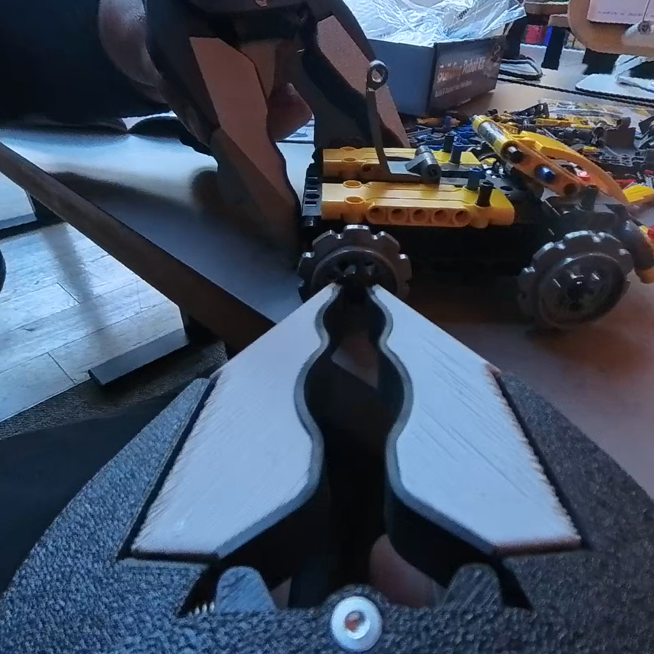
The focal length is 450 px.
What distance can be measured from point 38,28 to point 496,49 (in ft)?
1.481

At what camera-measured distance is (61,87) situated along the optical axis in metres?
0.274

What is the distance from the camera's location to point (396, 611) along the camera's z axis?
0.052m

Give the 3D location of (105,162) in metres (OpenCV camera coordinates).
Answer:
(-0.145, -0.109, 0.317)

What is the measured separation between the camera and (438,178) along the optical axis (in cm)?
18.3

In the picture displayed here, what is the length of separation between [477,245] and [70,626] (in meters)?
0.167

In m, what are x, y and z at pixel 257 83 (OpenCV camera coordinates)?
(-0.029, -0.107, 0.204)

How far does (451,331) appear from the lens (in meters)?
0.170

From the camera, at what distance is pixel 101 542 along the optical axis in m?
0.066

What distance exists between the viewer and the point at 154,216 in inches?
9.85

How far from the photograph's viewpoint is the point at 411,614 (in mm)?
51

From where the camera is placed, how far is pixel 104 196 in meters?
0.270

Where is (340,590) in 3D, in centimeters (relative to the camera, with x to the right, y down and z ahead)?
(0.5, 7.8, 13.2)

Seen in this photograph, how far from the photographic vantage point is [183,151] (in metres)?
0.339
